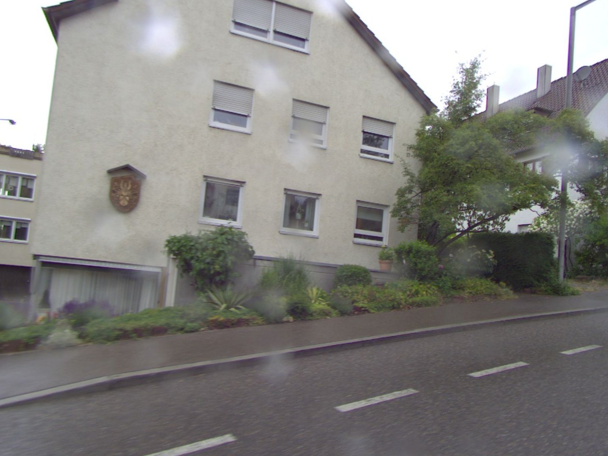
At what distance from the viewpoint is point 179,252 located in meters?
7.97

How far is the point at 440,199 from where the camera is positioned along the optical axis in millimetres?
10874

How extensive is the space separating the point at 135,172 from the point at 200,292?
4.83m

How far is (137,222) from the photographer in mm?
10755

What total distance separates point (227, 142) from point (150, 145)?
2.07 meters

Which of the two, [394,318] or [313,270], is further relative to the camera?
[313,270]

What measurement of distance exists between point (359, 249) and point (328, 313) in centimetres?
580

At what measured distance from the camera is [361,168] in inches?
522

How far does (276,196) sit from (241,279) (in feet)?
16.7

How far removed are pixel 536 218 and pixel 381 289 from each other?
13276 millimetres

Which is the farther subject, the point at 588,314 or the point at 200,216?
the point at 200,216

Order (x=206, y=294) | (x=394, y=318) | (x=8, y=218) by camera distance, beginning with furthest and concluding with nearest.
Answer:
(x=8, y=218), (x=394, y=318), (x=206, y=294)

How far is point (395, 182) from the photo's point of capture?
537 inches

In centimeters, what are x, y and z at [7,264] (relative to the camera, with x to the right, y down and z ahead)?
(-1827, 215, 2463)

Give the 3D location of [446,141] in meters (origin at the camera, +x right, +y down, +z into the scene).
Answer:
(3.48, -2.03, 10.52)

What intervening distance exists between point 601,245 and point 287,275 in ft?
48.5

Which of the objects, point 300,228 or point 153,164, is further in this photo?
point 300,228

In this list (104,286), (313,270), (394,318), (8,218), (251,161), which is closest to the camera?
(394,318)

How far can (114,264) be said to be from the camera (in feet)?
35.0

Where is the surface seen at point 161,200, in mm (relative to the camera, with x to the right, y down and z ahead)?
(-3821, -707, 10970)

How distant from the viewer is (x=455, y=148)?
1046cm

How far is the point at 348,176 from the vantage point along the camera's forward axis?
42.9 feet

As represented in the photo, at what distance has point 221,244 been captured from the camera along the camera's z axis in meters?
7.84
